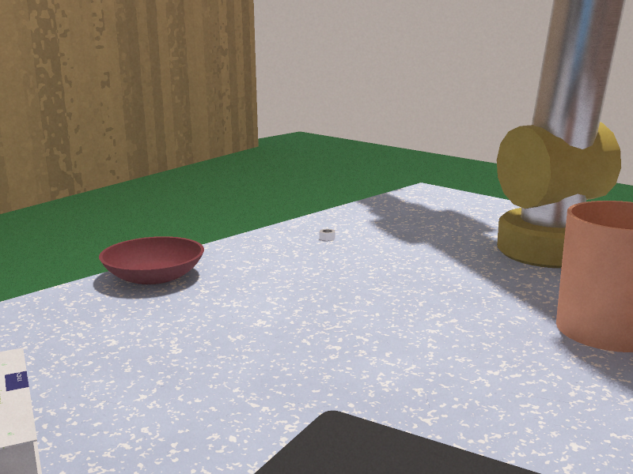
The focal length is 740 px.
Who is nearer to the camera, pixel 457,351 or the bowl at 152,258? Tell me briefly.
Pixel 457,351 sits closer.
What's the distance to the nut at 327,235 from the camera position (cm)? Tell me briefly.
About 78 centimetres from the camera.
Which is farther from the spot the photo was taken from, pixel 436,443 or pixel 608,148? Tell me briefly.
Probably pixel 608,148.
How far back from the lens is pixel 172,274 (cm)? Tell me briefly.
65 centimetres, roughly.
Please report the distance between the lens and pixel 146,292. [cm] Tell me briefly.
Roughly 65 centimetres from the viewpoint.
